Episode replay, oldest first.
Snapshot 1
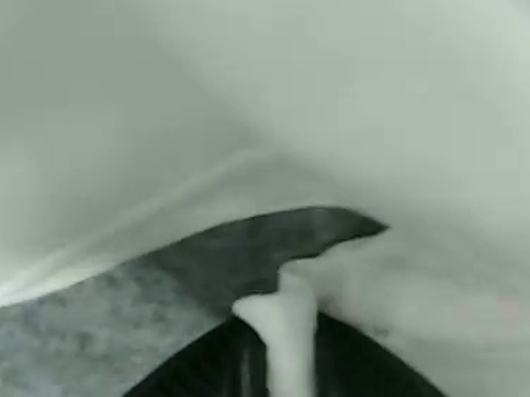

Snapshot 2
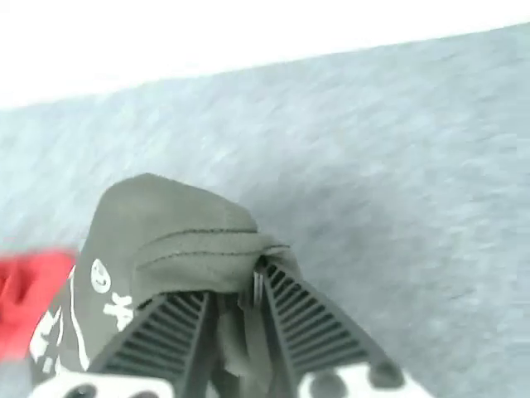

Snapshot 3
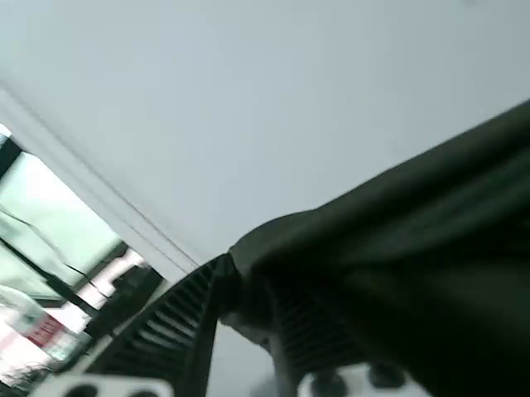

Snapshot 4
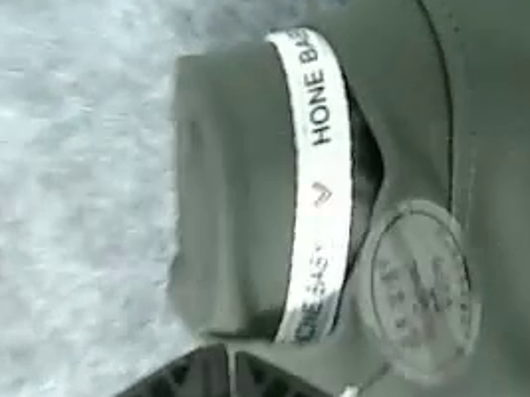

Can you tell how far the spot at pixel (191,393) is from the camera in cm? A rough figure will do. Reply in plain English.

The spot at pixel (191,393) has a depth from the camera of 12 cm.

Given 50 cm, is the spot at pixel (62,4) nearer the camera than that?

yes

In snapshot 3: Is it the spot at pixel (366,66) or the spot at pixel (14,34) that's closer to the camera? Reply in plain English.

Depth-wise, of the spot at pixel (366,66) and the spot at pixel (14,34), the nearer is the spot at pixel (366,66).

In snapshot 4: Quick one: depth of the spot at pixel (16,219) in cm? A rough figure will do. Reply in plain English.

The z-distance from the camera to the spot at pixel (16,219) is 20 cm.

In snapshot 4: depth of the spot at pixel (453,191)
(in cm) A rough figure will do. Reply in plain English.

Seen from the camera, the spot at pixel (453,191) lies at a depth of 17 cm.

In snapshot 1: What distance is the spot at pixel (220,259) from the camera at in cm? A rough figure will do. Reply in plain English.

The camera's distance to the spot at pixel (220,259) comes out to 12 cm.

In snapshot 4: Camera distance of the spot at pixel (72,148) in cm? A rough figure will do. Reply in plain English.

The estimated depth of the spot at pixel (72,148) from the camera is 20 cm.

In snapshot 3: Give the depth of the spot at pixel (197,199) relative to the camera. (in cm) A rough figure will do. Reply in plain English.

Seen from the camera, the spot at pixel (197,199) lies at a depth of 53 cm.

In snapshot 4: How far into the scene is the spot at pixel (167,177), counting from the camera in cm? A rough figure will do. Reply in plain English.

Along the camera's viewing axis, the spot at pixel (167,177) is 19 cm out.

